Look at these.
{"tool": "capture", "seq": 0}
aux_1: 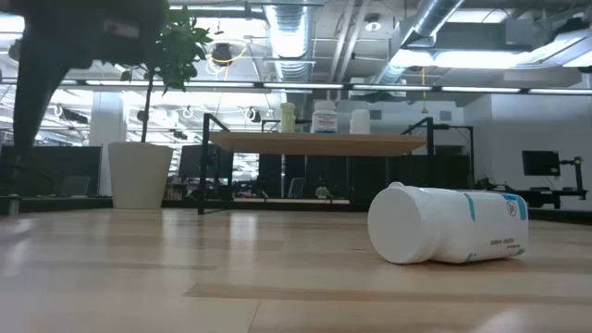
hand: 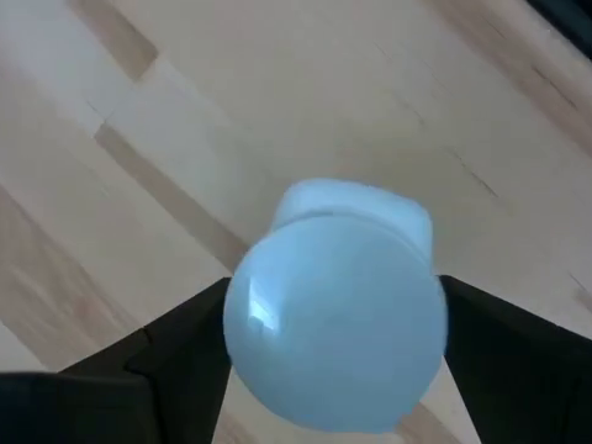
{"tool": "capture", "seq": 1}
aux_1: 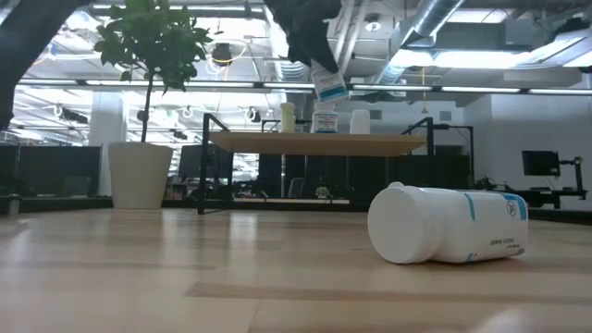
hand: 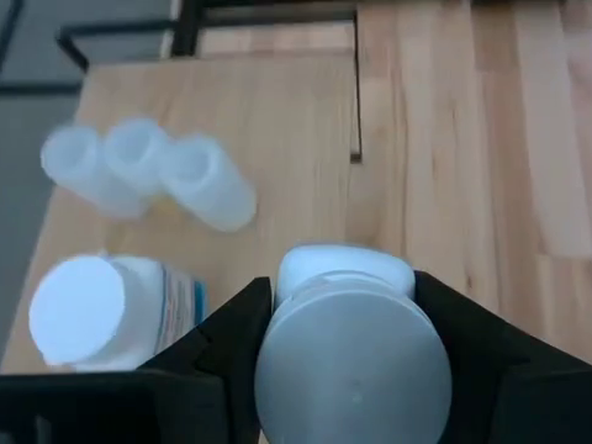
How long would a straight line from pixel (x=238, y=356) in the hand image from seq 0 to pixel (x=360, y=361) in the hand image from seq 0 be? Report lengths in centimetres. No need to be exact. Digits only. 2
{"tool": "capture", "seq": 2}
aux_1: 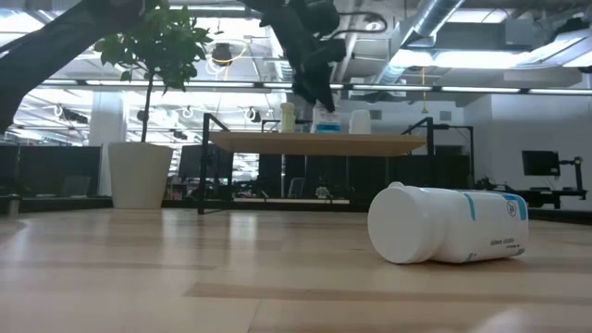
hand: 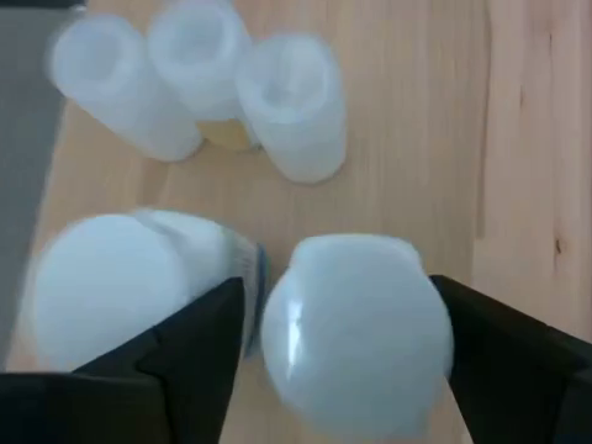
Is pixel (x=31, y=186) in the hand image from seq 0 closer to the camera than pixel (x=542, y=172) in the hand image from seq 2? Yes.
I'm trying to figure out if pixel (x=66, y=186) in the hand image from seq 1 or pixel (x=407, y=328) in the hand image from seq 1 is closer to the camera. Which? pixel (x=407, y=328) in the hand image from seq 1
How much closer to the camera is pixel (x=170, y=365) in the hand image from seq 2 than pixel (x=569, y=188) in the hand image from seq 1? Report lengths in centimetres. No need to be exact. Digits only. 30
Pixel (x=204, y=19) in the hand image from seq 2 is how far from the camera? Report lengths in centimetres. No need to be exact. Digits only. 13
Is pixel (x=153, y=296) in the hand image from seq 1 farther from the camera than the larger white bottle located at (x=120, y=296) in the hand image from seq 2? Yes.
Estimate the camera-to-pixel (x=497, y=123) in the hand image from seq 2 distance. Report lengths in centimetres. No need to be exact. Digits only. 32
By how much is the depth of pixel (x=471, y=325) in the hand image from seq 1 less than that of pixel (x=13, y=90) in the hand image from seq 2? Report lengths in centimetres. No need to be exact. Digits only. 129
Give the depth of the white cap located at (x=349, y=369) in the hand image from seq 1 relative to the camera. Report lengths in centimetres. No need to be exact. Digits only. 7
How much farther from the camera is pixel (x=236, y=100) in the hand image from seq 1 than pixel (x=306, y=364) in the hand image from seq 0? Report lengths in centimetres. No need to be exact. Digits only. 19
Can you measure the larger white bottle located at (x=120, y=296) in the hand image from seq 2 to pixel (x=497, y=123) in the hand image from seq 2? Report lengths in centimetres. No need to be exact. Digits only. 32
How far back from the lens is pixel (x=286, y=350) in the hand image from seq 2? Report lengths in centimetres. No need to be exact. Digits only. 8
